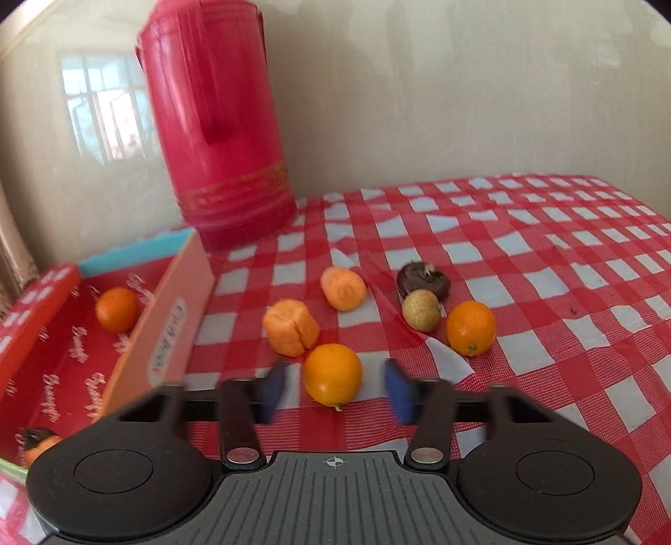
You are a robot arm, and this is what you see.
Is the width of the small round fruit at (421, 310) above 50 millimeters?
no
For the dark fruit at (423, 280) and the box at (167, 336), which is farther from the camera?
The dark fruit, it's more distant.
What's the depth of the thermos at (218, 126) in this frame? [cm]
26.1 centimeters from the camera.
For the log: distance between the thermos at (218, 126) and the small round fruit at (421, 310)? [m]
Somewhere around 0.251 meters.
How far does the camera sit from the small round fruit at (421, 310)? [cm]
The depth is 18.8 centimeters.
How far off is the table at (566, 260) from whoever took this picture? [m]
It's 0.232 meters away.
